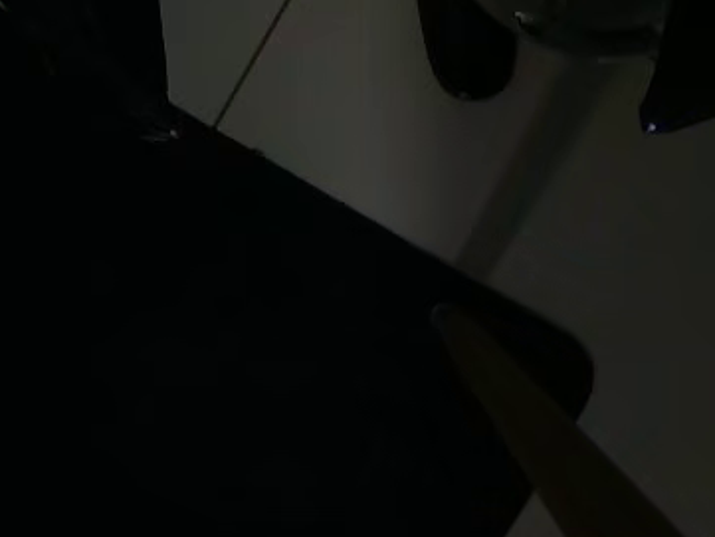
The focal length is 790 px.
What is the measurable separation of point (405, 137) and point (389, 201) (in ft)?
0.174

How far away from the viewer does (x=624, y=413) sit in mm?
661

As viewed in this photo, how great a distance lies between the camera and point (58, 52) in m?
0.083

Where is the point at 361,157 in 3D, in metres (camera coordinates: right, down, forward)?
(0.003, -0.091, 0.635)

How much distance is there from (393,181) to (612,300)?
20.5 cm

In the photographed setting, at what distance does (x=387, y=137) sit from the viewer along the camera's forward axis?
63.3 centimetres

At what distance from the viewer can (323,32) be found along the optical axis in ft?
2.021

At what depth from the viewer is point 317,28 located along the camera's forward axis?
61.5 centimetres

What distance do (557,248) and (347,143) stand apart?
0.628 feet

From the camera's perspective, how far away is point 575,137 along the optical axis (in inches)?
24.80

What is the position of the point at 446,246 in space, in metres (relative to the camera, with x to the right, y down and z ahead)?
(0.073, -0.018, 0.644)

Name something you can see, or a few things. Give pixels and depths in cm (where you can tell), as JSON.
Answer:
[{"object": "table leg", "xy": [605, 518]}, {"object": "tiled floor", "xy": [307, 26], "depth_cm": 61.5}]

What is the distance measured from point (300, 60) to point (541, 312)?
0.930ft

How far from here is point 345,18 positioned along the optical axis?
61.3 centimetres

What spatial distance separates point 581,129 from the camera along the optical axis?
0.628 meters
